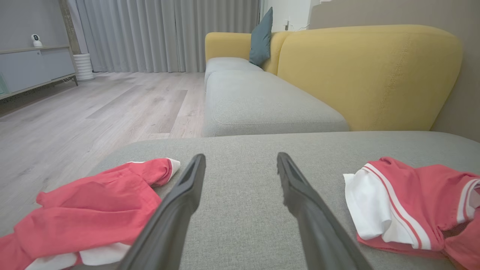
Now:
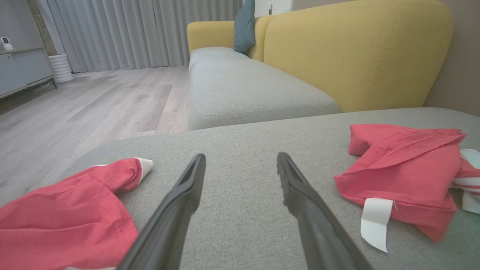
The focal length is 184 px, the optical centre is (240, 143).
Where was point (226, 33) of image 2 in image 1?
[242, 45]
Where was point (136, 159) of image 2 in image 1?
[168, 160]
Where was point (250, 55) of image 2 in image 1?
[264, 68]
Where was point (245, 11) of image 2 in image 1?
[262, 26]
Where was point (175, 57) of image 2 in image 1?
[191, 64]
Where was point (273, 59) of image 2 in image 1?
[287, 73]
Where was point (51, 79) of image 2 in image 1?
[73, 76]
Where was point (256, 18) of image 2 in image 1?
[273, 33]
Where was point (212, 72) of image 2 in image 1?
[228, 82]
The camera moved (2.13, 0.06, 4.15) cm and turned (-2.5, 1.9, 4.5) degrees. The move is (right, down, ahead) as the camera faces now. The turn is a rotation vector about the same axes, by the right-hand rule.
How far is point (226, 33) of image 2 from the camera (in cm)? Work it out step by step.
In image 1: (242, 45)
Lens distortion: small
Corrected for the turn = (242, 45) rotated by (2.5, -1.9, -4.5) degrees = (228, 35)
Shift in x = 228 - 226 = 2 px, too small to triangulate
Estimated depth ≈ 249.0 cm
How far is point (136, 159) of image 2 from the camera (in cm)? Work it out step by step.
In image 1: (168, 160)
Lens distortion: small
Corrected for the turn = (168, 160) rotated by (2.5, -1.9, -4.5) degrees = (162, 158)
Shift in x = 162 - 136 = 26 px
Pixels from centre = 162 - 240 = -78 px
Depth = (focal length * move right - pixels from centre * move ahead) / shift = (184 * 2.13 - (-78) * 4.15) / 26 = (391.92 - (-323.7)) / 26 = 715.62 / 26 = 27.5 cm
